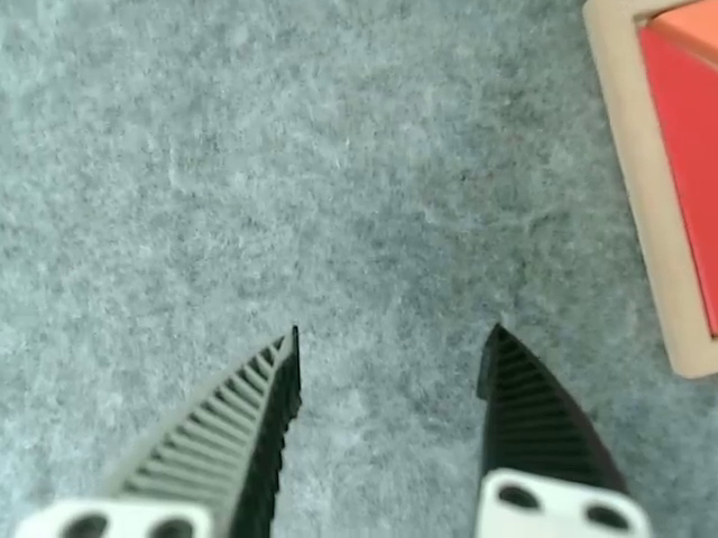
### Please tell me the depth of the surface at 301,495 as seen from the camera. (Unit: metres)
0.165 metres

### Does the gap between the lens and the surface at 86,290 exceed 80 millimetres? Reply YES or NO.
YES

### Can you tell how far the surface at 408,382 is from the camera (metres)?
0.159 metres

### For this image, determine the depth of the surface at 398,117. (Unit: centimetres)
15.7 centimetres

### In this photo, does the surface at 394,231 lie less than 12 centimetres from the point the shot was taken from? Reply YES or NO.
NO

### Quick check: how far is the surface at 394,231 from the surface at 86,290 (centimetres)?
10.4 centimetres

